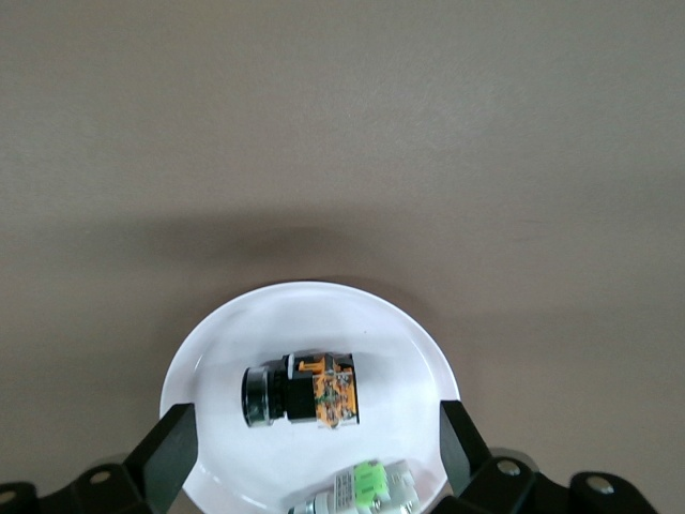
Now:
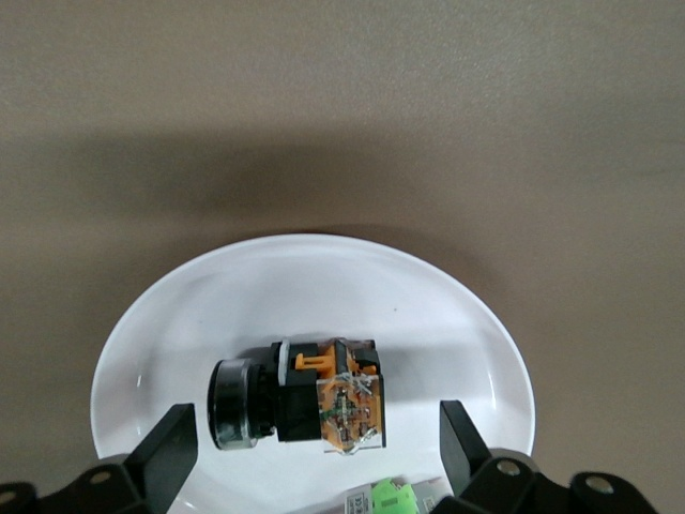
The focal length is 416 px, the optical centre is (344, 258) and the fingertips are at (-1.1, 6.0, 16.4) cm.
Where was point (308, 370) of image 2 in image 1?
[307, 371]
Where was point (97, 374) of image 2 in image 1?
[167, 378]
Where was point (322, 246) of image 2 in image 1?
[316, 290]
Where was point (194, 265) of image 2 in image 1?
[234, 302]
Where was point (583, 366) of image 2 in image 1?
[494, 371]
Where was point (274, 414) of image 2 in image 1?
[285, 400]
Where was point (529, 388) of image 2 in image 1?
[453, 381]
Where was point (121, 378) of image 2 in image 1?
[181, 381]
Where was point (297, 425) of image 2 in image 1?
[300, 407]
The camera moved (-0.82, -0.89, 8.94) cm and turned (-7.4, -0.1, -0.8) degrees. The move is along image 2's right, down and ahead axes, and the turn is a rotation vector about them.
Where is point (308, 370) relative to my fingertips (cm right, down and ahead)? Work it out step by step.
In image 1: (307, 371)
Lens distortion: small
With the camera's turn undone = (307, 371) rotated by (7.4, 0.1, 0.8) degrees = (308, 314)
Shift in y = 314 - 370 = -56 px
Pixels from centre = 314 - 258 = 56 px
Depth = (focal length × move down - pixels from centre × move ahead) / shift = (416 × (-0.89) - 56 × 8.94) / (-56) = (-370.24 - 500.64) / (-56) = -870.88 / (-56) = 15.6 cm
Right of the camera = (x - centre x) × depth / focal length = (308 - 344) × 15.6 / 416 = -1.4 cm
Down from the camera = (y - centre y) × depth / focal length = (370 - 258) × 15.6 / 416 = 4.2 cm
Offset = (right, down, depth) - fingertips = (-1.4, 4.2, 15.6) - (-1.1, 6.0, 16.4) = (-0.3, -1.8, -0.8) cm
Between the fingers? no
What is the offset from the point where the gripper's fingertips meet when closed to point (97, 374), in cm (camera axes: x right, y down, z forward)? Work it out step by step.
In image 1: (167, 378)
Lens distortion: small
With the camera's turn undone = (167, 378) rotated by (7.4, 0.1, 0.8) degrees = (171, 319)
Shift in x = 171 - 97 = 74 px
Pixels from centre = 171 - 344 = -173 px
Depth = (focal length × move right - pixels from centre × move ahead) / shift = (416 × (-0.82) - (-173) × 8.94) / 74 = (-341.12 - (-1546.62)) / 74 = 1205.5 / 74 = 16.3 cm
Right of the camera ≈ -9.8 cm
Down from the camera ≈ 4.6 cm
Offset = (right, down, depth) - fingertips = (-9.8, 4.6, 16.3) - (-1.1, 6.0, 16.4) = (-8.7, -1.4, -0.1) cm
Between the fingers? no
